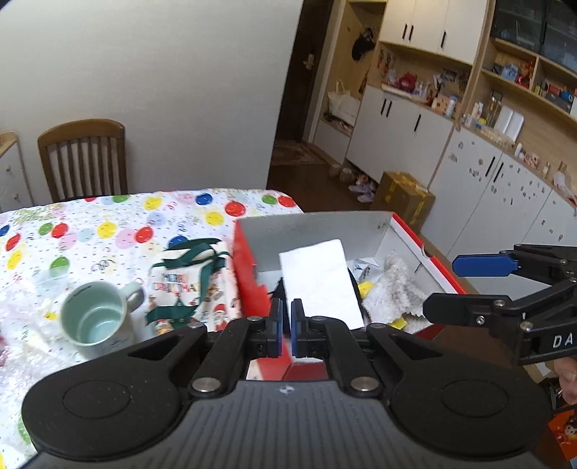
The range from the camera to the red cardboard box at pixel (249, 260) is 0.30 m.
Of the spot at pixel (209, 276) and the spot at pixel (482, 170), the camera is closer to the spot at pixel (209, 276).
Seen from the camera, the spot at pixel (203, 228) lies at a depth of 0.48 m.
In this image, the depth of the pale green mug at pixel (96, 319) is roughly 0.27 m.
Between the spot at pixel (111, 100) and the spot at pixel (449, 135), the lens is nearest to the spot at pixel (111, 100).
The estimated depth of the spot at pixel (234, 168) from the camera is 1.33 m.
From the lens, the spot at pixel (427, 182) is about 1.78 m away.
